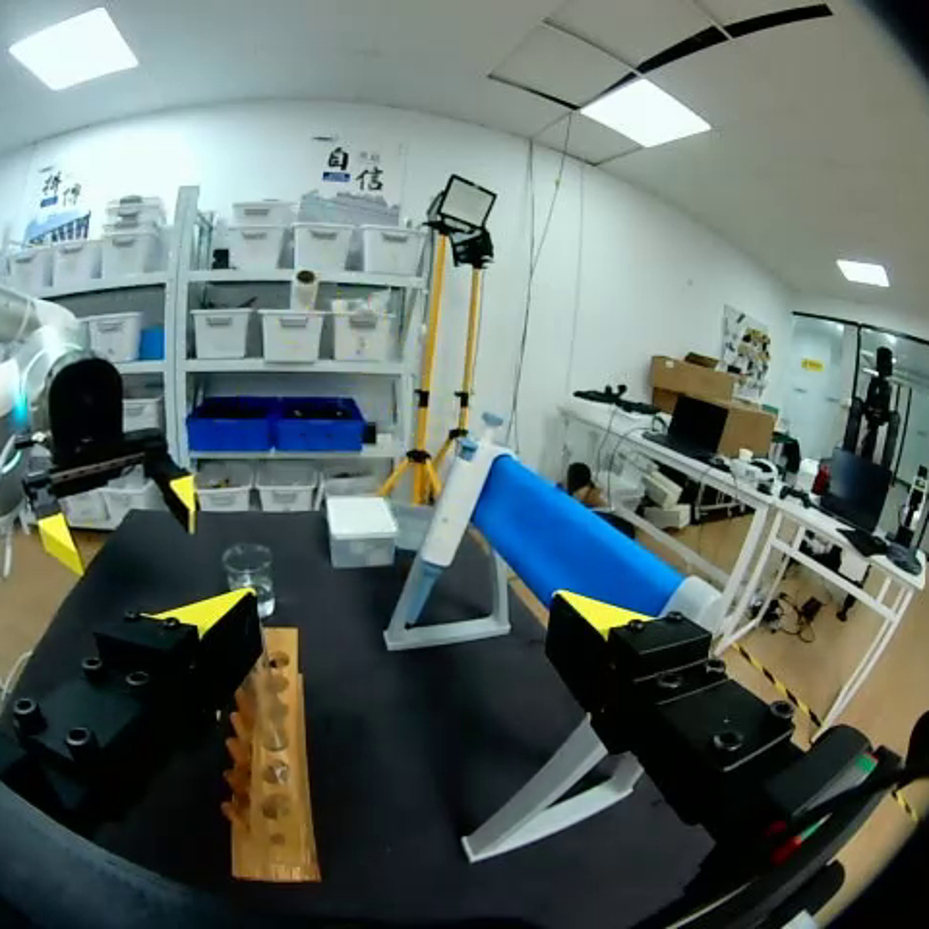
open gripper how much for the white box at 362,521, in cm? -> 10.5 cm
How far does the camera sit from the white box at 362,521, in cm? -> 65.0 cm
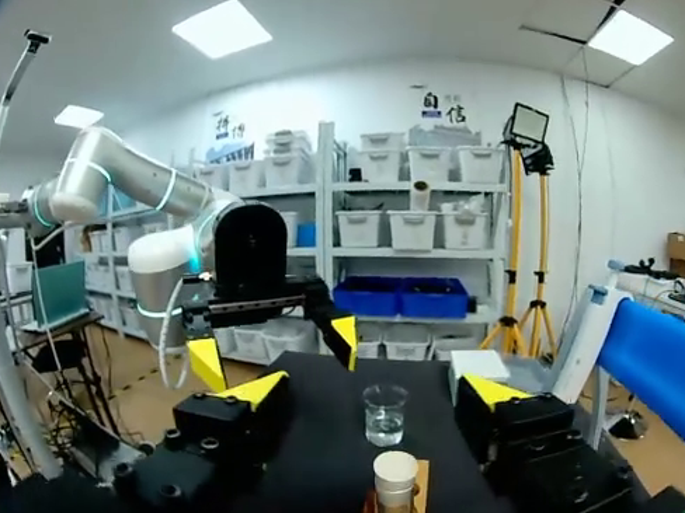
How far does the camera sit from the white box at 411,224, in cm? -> 170.0 cm
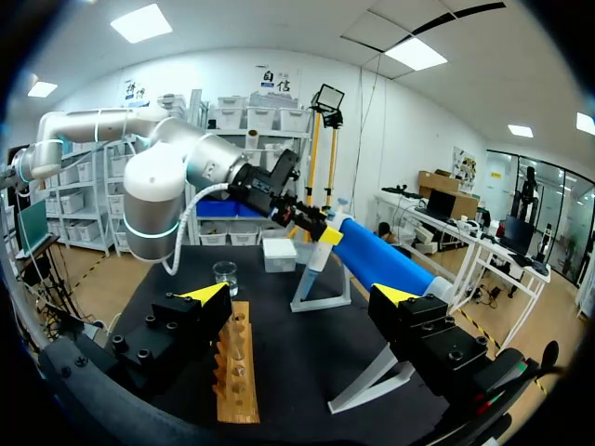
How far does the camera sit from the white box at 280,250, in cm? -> 64.9 cm
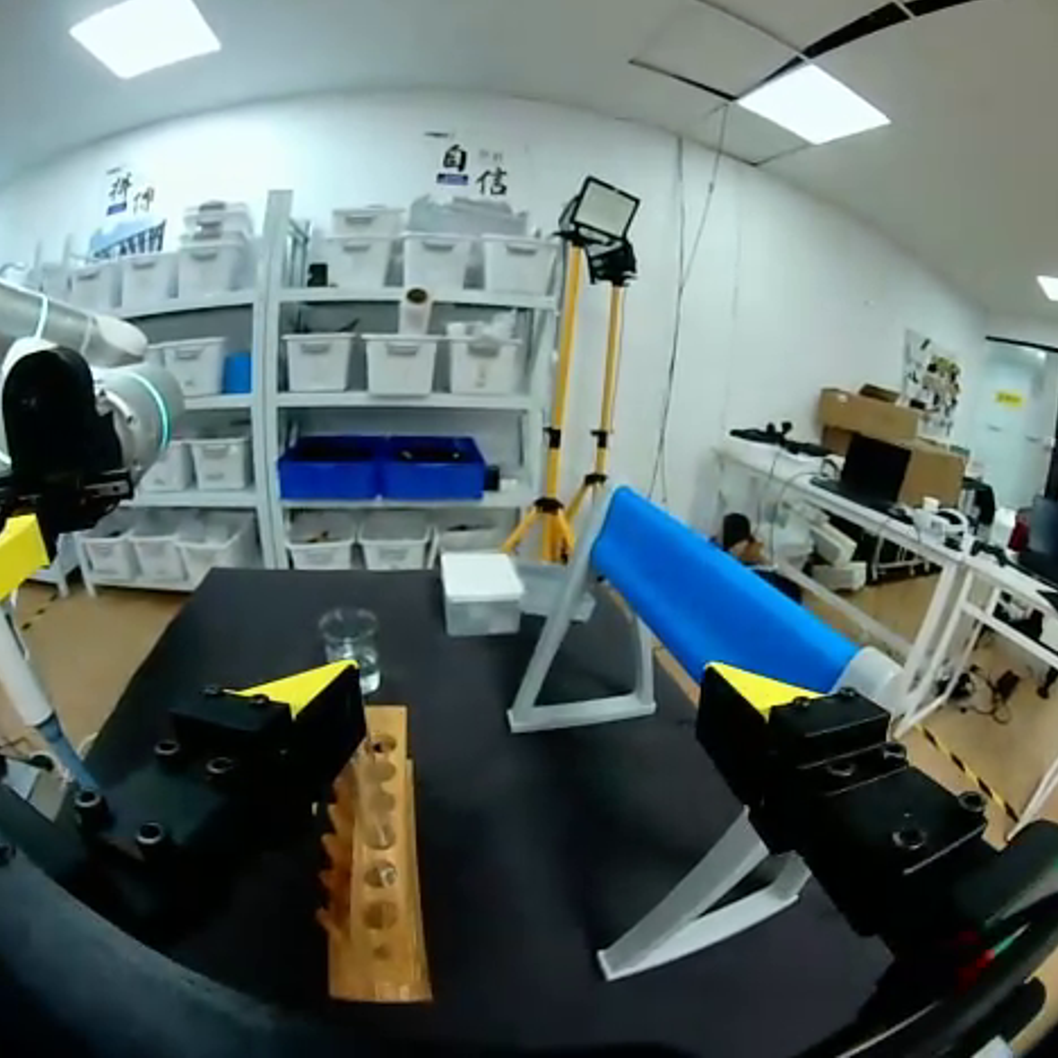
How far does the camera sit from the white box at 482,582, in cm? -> 64.9 cm
